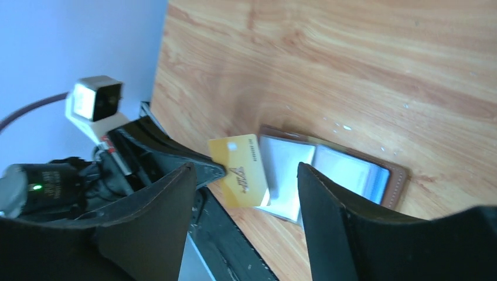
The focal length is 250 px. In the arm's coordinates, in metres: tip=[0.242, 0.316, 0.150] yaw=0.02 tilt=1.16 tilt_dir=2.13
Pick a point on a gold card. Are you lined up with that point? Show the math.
Gold card: pixel (235, 152)
Where the gripper would land if lowered straight down: (347, 159)
Offset right in the picture ≈ -0.093 m
Offset up in the picture ≈ 0.007 m
Picture right, in the arm's axes = (cos(yaw), sin(yaw)) = (cos(0.02), sin(0.02)) = (1.000, 0.020)
Picture up, in the arm's axes = (-sin(yaw), cos(yaw)) = (-0.020, 1.000)
Move = offset right × picture right + offset up × picture up = -0.093 × (1.000, 0.020) + 0.007 × (-0.020, 1.000) = (-0.093, 0.005) m
New position = tip + move = (0.242, 0.316) + (-0.093, 0.005) = (0.149, 0.321) m
Length of the move = √((-0.093)² + 0.005²) = 0.093 m
Lined up (within 0.02 m)? 0.093 ≥ 0.02, so no
